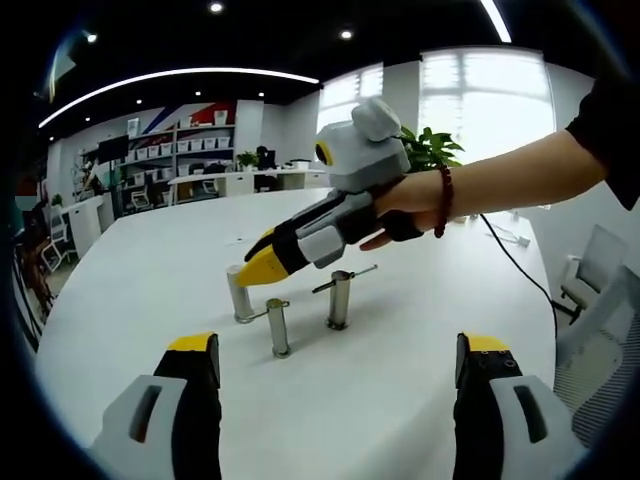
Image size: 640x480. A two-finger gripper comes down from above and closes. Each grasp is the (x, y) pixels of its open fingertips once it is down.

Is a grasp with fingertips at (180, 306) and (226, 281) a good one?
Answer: No

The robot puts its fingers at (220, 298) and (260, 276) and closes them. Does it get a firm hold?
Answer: Yes

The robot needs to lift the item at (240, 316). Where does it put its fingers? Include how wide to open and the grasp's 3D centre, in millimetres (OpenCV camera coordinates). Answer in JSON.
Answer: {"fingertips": [[214, 296], [263, 276]], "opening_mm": 61, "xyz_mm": [-96, 44, 201]}

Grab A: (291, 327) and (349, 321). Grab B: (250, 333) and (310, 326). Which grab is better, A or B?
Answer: B

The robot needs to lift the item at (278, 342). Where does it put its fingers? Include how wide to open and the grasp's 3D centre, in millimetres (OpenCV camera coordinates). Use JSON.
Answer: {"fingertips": [[267, 320], [290, 337]], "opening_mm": 31, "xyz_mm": [-48, 75, 171]}

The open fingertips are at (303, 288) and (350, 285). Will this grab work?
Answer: No

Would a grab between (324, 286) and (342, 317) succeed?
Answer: Yes

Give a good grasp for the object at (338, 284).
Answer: [[308, 304], [357, 296]]

